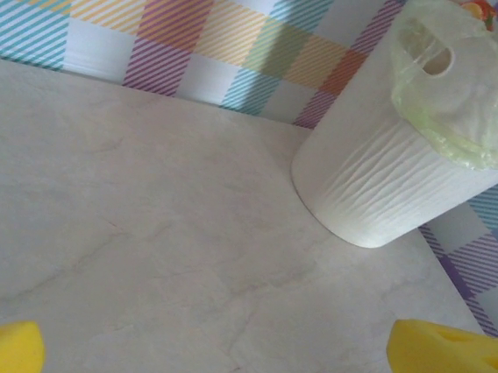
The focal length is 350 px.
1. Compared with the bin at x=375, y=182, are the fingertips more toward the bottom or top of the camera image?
bottom
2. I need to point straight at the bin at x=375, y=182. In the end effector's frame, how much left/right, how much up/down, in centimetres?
21.4 cm to the right, then 9.3 cm down
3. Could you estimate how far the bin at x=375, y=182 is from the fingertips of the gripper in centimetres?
approximately 42.0 cm
